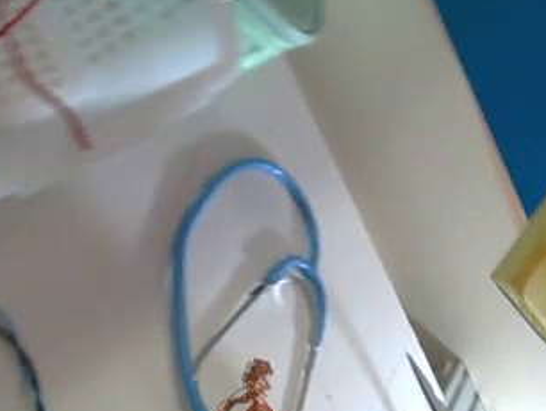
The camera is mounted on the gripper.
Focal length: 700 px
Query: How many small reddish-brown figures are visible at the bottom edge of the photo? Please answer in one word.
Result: One
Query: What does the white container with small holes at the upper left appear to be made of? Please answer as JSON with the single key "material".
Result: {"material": "plastic"}
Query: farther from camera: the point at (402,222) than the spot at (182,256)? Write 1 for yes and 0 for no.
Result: 1
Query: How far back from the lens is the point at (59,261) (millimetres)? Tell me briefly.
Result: Roughly 386mm from the viewpoint.
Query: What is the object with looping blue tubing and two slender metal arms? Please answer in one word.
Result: Stethoscope
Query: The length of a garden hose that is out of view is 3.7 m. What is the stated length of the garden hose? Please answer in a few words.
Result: 3.7 m
